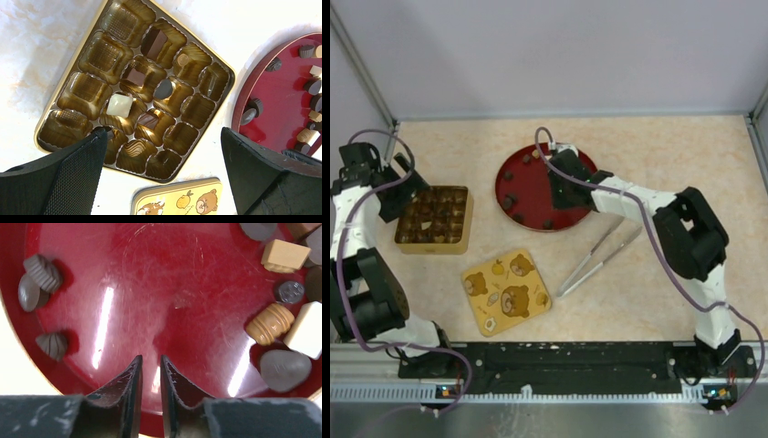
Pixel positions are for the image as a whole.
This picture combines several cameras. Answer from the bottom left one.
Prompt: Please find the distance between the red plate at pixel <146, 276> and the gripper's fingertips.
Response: ~0.072 meters

